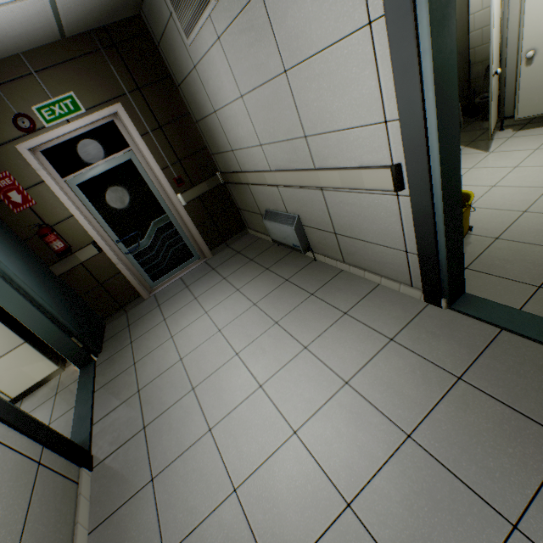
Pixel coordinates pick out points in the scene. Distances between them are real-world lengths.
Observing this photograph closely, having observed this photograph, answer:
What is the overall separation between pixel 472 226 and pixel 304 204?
1692mm

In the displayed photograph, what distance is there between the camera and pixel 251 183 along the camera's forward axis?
3.67m

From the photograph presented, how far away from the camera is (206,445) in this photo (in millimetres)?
2023

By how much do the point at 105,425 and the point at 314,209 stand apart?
9.71 feet

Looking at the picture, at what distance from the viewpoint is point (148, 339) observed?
3.51 m

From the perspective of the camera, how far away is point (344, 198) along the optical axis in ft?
7.82

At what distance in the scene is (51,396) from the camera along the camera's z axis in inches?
131

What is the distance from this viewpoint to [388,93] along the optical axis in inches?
61.1

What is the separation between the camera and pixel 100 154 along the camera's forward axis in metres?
3.82

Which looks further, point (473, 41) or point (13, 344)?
point (473, 41)

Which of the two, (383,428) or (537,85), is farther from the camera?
(537,85)

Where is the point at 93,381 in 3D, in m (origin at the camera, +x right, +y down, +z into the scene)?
(-2.10, 1.30, 3.21)

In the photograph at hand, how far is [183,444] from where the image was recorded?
211 cm

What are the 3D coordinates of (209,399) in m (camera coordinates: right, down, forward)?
(-0.54, 1.11, 2.36)

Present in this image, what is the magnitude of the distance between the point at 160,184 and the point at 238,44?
2.47 m

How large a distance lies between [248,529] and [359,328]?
60.5 inches

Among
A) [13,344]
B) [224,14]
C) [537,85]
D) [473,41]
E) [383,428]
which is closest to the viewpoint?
[383,428]

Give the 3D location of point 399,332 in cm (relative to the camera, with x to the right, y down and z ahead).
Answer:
(101, 48, 215)

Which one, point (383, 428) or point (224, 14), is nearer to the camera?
point (383, 428)

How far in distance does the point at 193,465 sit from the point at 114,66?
180 inches

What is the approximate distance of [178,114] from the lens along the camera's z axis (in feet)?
13.1

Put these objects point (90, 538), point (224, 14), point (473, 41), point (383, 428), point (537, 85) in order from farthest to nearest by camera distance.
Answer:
point (473, 41) → point (537, 85) → point (224, 14) → point (90, 538) → point (383, 428)

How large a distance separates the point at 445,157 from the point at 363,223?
87cm
